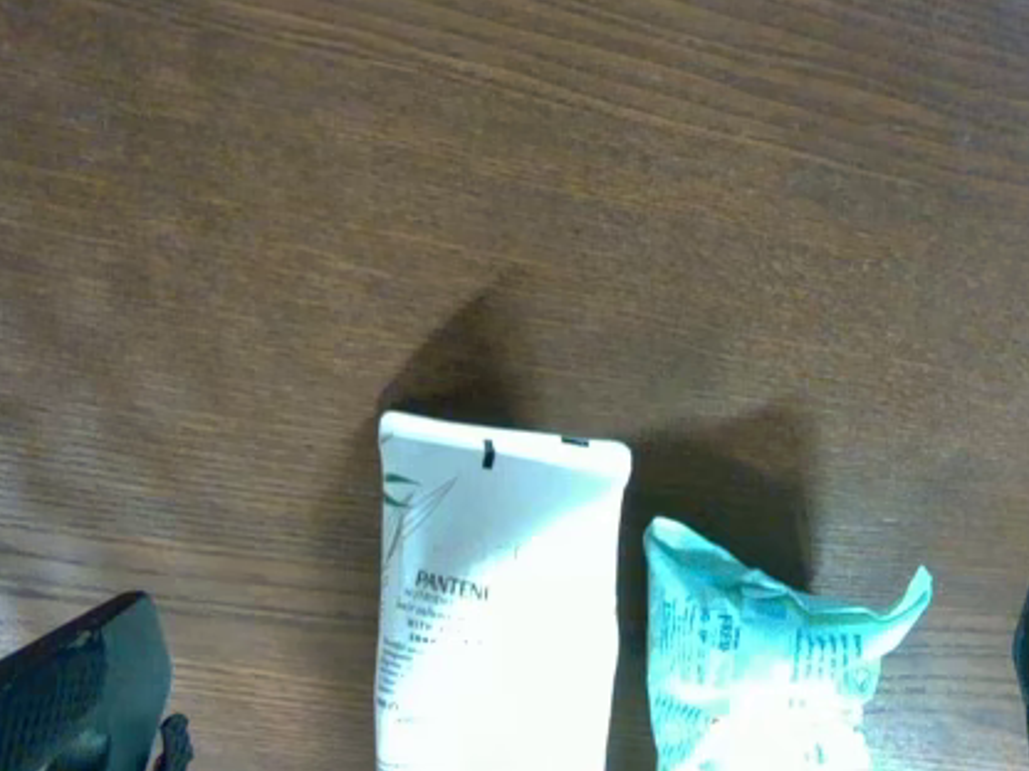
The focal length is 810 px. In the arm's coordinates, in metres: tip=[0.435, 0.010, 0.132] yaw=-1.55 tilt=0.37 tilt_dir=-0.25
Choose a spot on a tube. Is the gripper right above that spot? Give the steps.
Tube: pixel (503, 495)
Going straight down, the gripper lands at: (525, 441)
Error right in the picture ≈ -0.006 m
Error up in the picture ≈ -0.013 m
Picture right, in the arm's axes = (cos(yaw), sin(yaw)) = (cos(-1.55), sin(-1.55)) = (0.021, -1.000)
Picture up, in the arm's axes = (-sin(yaw), cos(yaw)) = (1.000, 0.021)
Move = error right × picture right + error up × picture up = -0.006 × (0.021, -1.000) + (-0.013) × (1.000, 0.021) = (-0.013, 0.006) m
Goal = tip + move = (0.435, 0.010) + (-0.013, 0.006) = (0.422, 0.016) m
Distance to move = √((-0.013)² + 0.006²) = 0.014 m
Lined up (within 0.02 m)? 0.014 < 0.02, so yes
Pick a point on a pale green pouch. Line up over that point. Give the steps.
Pale green pouch: pixel (765, 653)
Going straight down, the gripper lands at: (525, 441)
Error right in the picture ≈ 0.060 m
Error up in the picture ≈ -0.052 m
Picture right, in the arm's axes = (cos(yaw), sin(yaw)) = (cos(-1.55), sin(-1.55)) = (0.021, -1.000)
Picture up, in the arm's axes = (-sin(yaw), cos(yaw)) = (1.000, 0.021)
Move = error right × picture right + error up × picture up = 0.060 × (0.021, -1.000) + (-0.052) × (1.000, 0.021) = (-0.051, -0.061) m
Goal = tip + move = (0.435, 0.010) + (-0.051, -0.061) = (0.384, -0.051) m
Distance to move = √((-0.051)² + (-0.061)²) = 0.080 m
Already lined up (within 0.02 m)? 0.080 ≥ 0.02, so no
